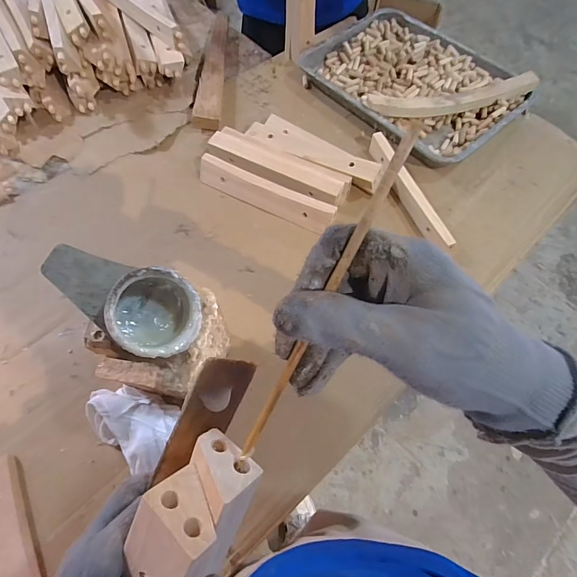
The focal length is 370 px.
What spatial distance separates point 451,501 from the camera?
1.136 meters

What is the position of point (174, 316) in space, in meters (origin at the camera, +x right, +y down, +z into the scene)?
(-0.123, 0.030, 0.390)

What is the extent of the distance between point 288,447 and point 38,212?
1.817 ft

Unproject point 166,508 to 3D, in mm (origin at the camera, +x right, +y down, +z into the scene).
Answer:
(-61, 110, 181)

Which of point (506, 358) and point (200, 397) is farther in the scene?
point (200, 397)

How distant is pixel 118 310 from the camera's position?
0.366m

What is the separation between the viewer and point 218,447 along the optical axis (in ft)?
0.712

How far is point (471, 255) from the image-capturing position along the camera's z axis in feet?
1.929

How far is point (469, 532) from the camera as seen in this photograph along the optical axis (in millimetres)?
1103

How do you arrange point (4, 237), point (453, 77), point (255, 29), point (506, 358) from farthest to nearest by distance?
1. point (255, 29)
2. point (453, 77)
3. point (4, 237)
4. point (506, 358)

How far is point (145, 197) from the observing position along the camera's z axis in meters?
0.628

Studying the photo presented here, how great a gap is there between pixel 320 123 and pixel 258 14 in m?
0.451

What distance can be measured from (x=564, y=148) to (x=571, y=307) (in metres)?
0.992

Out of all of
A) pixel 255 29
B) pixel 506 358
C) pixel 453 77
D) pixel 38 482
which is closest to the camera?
pixel 506 358

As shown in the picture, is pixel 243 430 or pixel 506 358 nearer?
pixel 506 358

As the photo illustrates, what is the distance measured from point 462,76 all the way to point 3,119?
867 mm

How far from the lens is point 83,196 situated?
24.55 inches

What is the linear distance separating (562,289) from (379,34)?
1.226 metres

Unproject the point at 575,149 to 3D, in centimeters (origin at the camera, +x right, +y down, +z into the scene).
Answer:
(53.2, -25.7, 69.5)

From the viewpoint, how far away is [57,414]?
0.476m

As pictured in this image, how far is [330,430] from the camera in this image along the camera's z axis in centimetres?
46.9

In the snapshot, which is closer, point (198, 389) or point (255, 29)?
point (198, 389)

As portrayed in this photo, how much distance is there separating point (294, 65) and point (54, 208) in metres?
0.558
